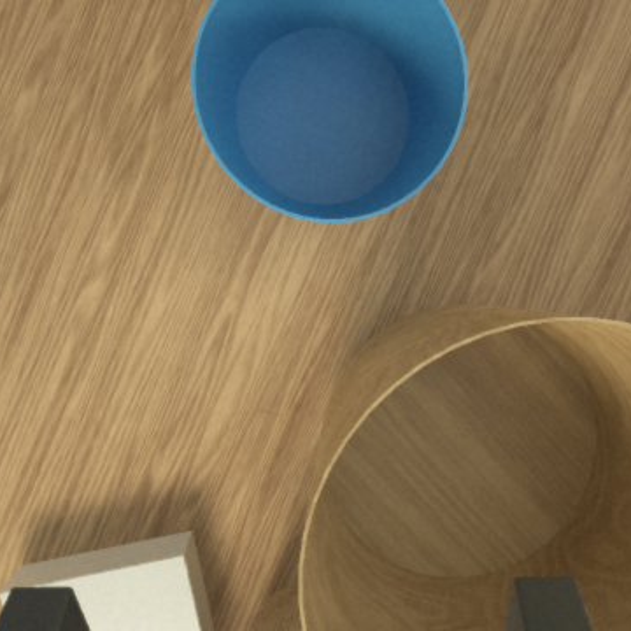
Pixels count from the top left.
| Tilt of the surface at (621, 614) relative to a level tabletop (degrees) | 85 deg |
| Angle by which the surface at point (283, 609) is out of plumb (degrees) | 0 deg |
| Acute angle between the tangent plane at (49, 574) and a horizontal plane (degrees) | 89 deg |
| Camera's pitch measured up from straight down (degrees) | 7 deg |
